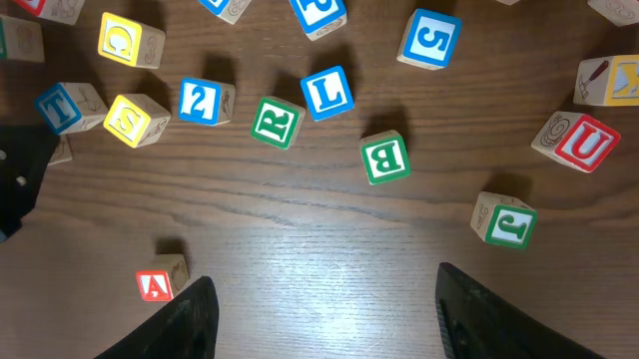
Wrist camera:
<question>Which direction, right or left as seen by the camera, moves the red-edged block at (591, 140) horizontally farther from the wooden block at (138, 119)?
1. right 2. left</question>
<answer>1.</answer>
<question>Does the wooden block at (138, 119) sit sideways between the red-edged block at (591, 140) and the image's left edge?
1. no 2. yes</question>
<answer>2.</answer>
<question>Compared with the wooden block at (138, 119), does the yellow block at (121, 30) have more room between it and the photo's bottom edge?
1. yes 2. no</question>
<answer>1.</answer>
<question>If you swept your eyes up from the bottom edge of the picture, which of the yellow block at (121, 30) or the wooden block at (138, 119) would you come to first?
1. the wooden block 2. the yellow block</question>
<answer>1.</answer>
